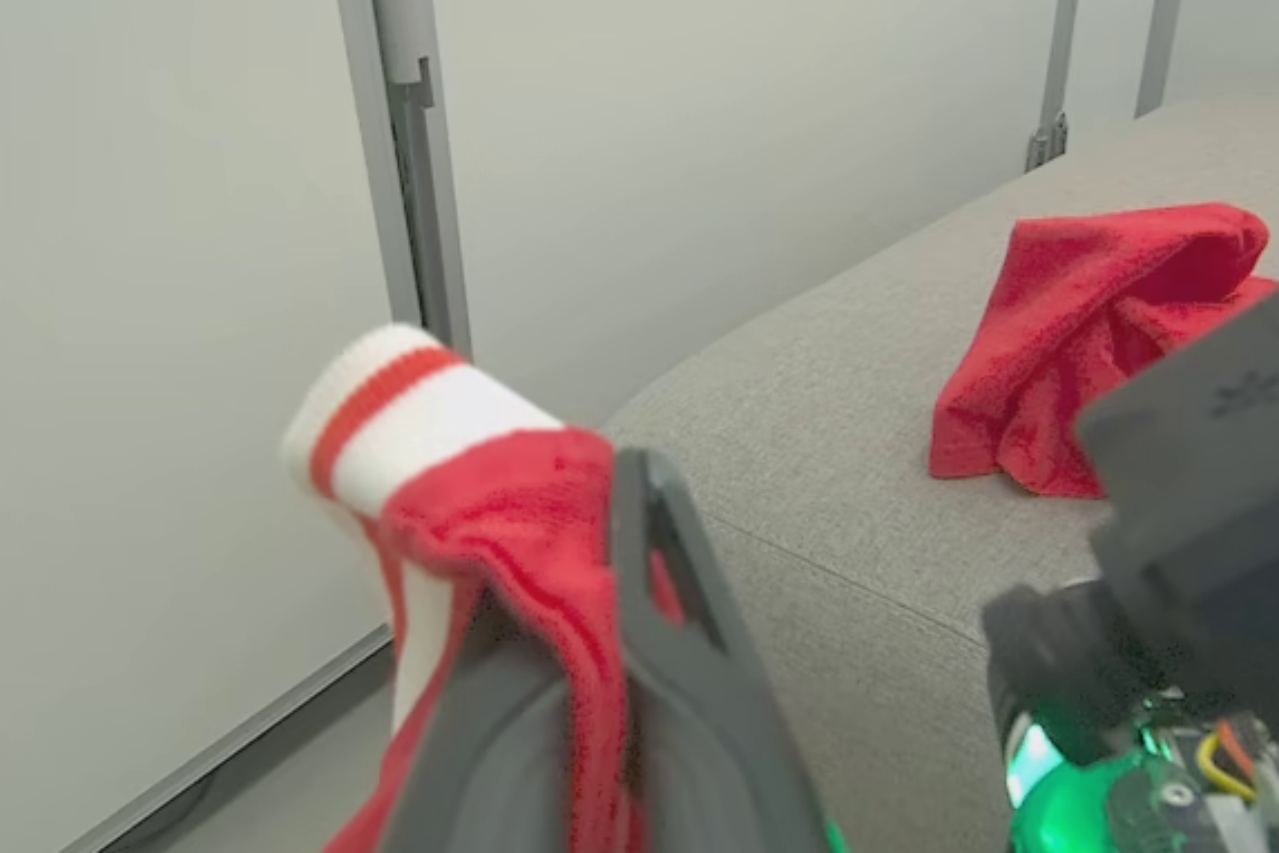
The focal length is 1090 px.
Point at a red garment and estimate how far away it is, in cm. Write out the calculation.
Pixel: (1121, 284)
Edges: (1039, 492), (1164, 208)
Apparent span = sqrt((1164 - 1039)^2 + (492 - 208)^2) = 310 px
True span: about 13.5 cm
Distance from the camera = focal length * true span / apparent span = 1090 * 13.5 / 310 = 47.5 cm
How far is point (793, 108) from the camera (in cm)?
106.5
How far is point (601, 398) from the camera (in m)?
0.997
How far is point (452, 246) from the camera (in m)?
0.818
